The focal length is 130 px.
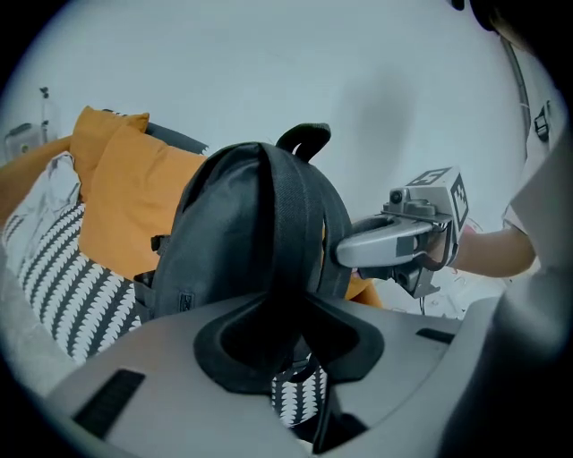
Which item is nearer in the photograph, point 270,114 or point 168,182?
point 168,182

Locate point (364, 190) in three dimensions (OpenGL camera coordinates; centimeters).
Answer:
(32.3, 15.1, -51.0)

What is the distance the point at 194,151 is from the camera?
1.231 ft

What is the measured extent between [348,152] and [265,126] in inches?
12.11

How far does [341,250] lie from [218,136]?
0.548 meters

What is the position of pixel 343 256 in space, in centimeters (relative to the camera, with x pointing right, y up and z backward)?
(4.9, -2.5, -11.2)

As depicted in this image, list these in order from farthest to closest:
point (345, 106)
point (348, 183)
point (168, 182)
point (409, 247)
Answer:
point (348, 183), point (345, 106), point (168, 182), point (409, 247)

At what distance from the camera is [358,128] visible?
14.99 inches

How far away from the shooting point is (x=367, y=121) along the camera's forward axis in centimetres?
36.2

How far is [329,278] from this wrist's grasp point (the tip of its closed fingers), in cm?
3.1

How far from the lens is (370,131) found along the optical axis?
38.2 centimetres

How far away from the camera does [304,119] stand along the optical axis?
38.0 cm

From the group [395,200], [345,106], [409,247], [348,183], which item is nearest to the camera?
[409,247]

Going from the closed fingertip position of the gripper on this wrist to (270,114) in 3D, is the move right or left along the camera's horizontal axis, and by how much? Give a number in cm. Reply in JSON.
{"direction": "left", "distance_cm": 6.3}

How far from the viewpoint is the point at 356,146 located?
1.368 feet

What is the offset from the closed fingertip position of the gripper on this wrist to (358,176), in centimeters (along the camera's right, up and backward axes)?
(27.2, 25.3, -37.0)

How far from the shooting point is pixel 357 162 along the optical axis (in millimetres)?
449

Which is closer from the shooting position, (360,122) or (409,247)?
(409,247)

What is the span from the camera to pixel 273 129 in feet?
1.316

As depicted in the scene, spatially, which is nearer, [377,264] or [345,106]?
[377,264]

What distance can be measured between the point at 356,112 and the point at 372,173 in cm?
23.7

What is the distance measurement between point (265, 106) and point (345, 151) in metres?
0.317

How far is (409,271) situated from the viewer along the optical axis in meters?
0.124

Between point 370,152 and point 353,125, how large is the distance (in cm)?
11.9

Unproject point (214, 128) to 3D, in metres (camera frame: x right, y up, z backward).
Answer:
(-0.263, 0.357, -0.390)

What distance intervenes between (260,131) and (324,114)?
0.731ft
